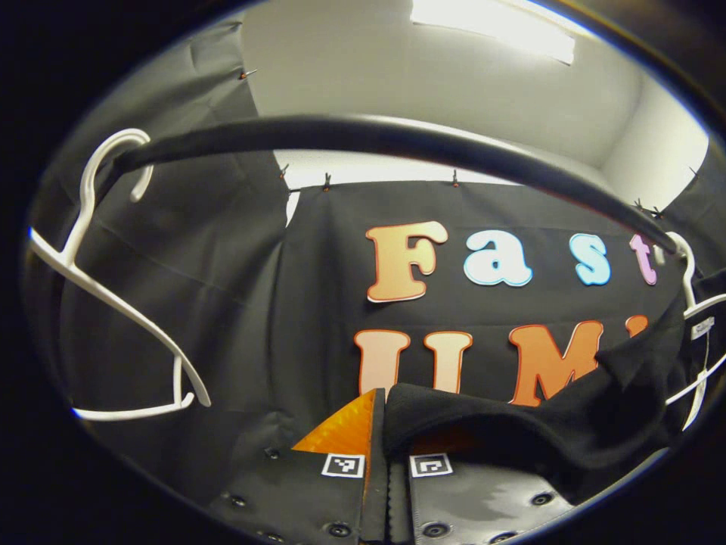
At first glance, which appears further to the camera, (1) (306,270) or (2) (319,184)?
(2) (319,184)

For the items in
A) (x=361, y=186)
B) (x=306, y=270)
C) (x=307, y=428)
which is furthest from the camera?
(x=361, y=186)

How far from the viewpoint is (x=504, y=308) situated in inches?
23.38

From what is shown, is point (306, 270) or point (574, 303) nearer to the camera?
point (574, 303)

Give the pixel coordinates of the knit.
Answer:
(510,424)

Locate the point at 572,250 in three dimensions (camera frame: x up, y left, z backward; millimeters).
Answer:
(91, -695, -584)

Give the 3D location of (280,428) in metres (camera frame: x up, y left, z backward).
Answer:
(-0.516, 0.260, -0.548)

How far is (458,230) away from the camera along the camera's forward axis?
0.760 meters

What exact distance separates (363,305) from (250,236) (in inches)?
17.18

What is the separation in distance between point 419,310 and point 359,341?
0.202 metres

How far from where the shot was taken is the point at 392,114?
1520 mm

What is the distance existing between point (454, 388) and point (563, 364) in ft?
1.079

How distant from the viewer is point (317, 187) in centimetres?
104.9

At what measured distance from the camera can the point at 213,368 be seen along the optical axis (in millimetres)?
492

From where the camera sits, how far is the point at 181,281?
0.434 metres

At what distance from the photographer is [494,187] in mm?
813

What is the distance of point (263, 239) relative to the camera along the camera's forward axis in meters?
0.766

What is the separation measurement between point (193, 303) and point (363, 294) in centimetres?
49.0

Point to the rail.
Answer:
(389, 140)
